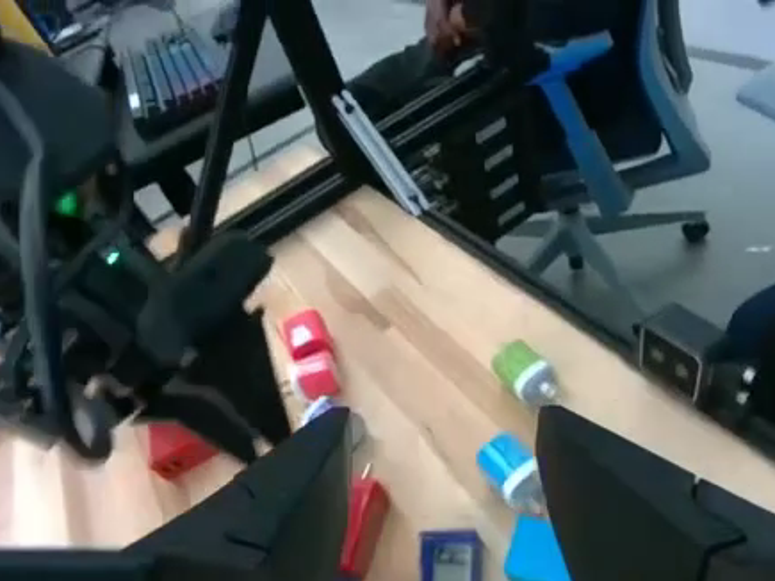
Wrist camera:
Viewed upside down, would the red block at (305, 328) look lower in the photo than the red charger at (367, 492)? Yes.
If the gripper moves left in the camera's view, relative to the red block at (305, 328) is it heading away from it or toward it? Toward it.
